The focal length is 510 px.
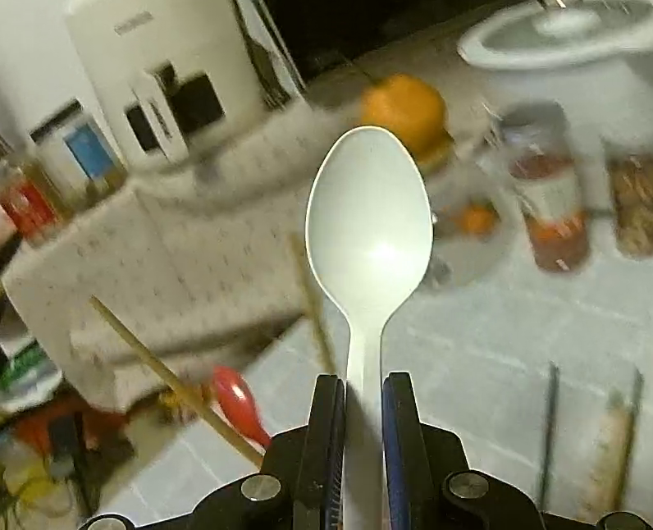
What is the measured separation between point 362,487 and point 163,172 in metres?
0.641

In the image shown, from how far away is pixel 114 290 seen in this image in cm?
72.7

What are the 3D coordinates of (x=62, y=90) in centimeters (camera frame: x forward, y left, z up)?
(82.7, 50.7, 32.6)

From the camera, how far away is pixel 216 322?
0.735 metres

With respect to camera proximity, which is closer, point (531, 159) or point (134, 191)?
point (531, 159)

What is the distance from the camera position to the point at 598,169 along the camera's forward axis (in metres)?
0.399

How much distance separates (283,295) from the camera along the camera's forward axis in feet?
2.377

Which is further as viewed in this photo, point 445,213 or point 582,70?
point 445,213

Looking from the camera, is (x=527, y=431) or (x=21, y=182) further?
(x=21, y=182)

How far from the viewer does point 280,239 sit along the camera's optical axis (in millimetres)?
726

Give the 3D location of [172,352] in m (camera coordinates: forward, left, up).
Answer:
(0.758, 0.241, -0.136)

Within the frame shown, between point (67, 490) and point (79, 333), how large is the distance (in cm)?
31.0

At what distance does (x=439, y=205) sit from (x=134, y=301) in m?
0.499

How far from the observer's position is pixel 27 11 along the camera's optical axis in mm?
737

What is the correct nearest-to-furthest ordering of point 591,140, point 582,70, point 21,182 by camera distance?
point 582,70 < point 591,140 < point 21,182

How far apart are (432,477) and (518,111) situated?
36.3 centimetres

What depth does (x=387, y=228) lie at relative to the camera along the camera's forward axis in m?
0.146

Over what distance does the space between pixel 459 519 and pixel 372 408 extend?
51 millimetres

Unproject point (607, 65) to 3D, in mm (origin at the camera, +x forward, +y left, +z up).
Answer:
(345, -228, 165)

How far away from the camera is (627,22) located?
1.218ft

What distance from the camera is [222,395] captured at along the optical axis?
276 mm

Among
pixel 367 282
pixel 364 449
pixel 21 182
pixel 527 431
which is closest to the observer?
pixel 364 449

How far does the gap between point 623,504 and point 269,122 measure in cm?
60.5
